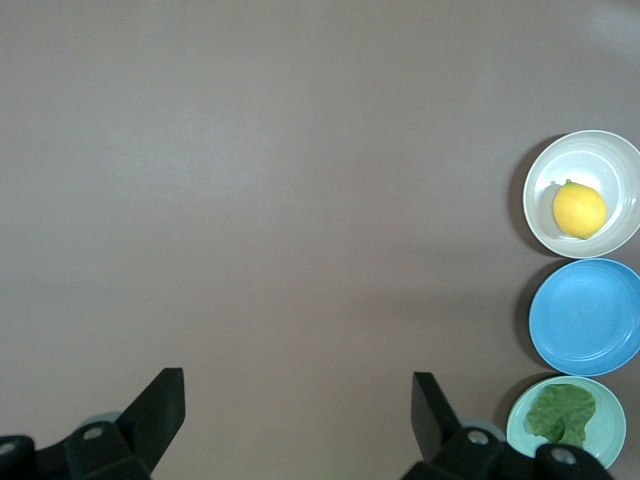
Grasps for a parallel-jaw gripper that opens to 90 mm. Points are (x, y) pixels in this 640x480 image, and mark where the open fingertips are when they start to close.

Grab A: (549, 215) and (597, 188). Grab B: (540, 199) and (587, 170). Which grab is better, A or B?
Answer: A

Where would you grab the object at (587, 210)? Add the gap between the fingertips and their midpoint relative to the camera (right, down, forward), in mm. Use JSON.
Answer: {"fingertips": [[570, 240], [585, 182]], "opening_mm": 89, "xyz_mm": [386, -49, 582]}

